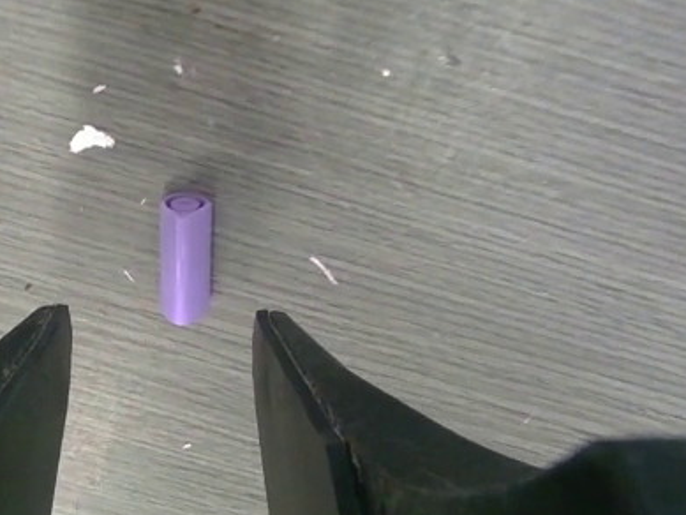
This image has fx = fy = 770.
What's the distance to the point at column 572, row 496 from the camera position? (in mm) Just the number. 41
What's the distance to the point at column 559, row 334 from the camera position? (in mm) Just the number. 206
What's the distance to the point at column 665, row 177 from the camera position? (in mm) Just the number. 186
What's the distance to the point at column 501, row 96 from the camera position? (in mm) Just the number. 173
